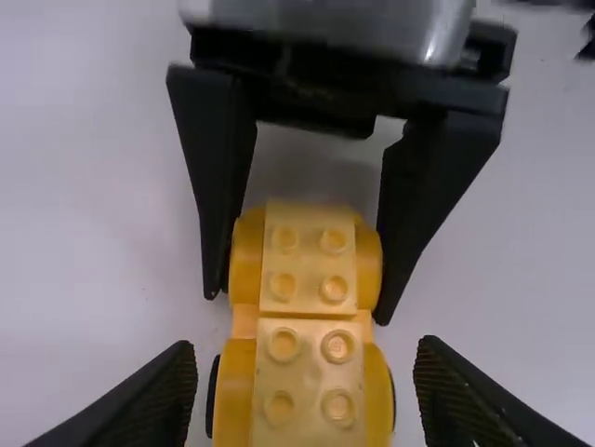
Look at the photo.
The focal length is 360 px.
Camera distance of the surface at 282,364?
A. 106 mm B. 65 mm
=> A
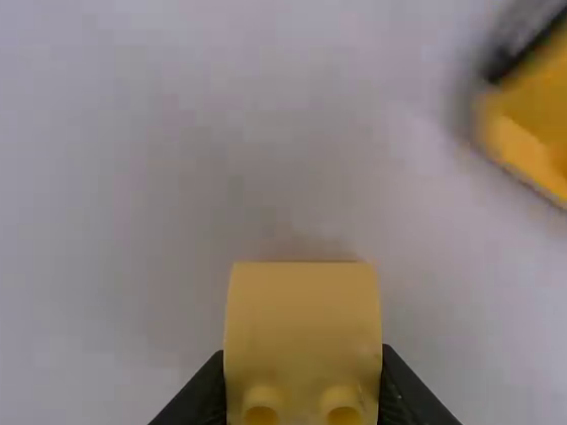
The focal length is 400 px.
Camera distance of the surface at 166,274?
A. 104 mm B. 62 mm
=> A
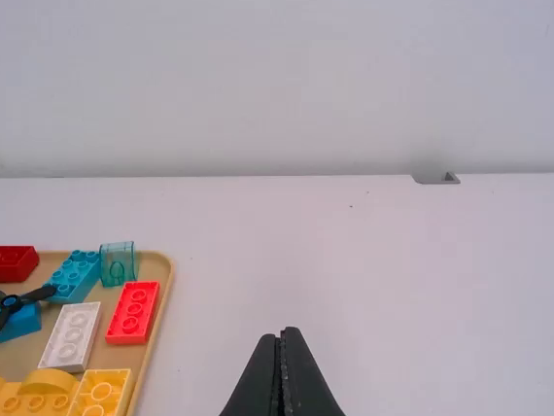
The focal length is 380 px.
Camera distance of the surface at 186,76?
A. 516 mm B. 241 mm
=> A
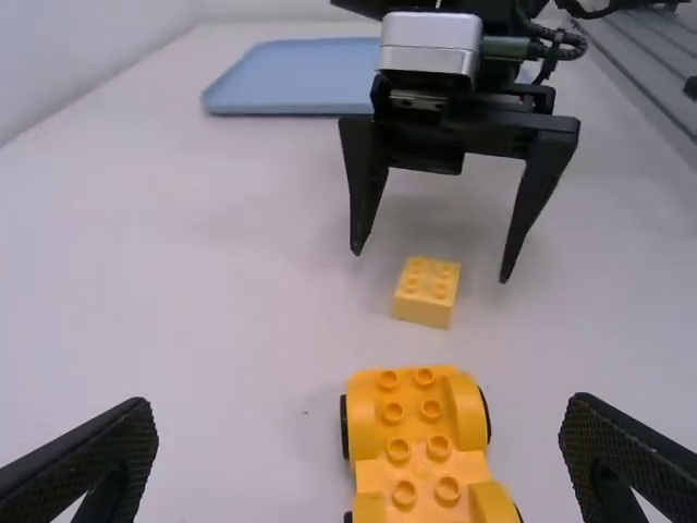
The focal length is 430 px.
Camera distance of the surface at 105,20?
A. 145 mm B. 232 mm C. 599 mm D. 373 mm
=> C
